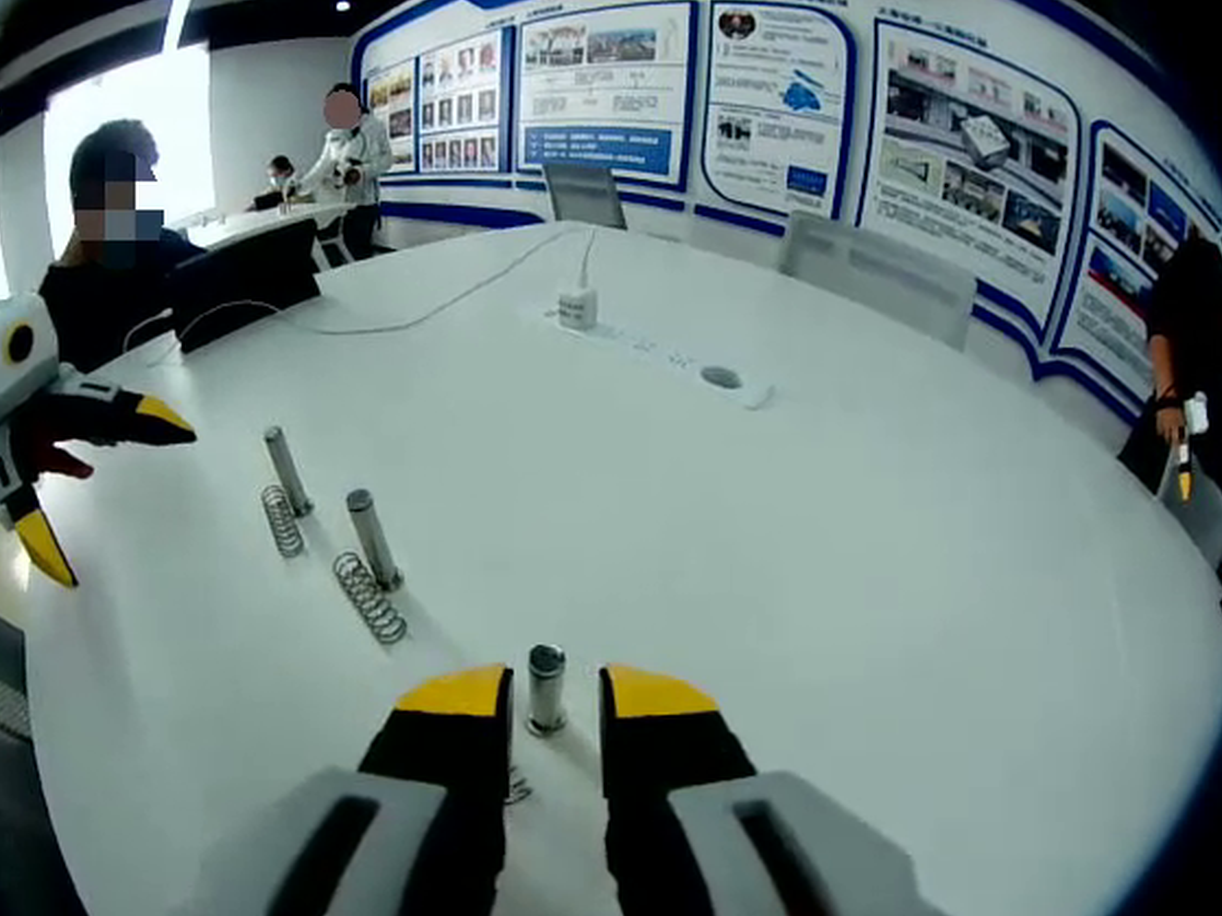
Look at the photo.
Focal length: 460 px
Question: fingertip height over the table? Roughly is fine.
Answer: About 0.06m.

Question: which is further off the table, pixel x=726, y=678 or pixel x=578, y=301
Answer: Pixel x=578, y=301.

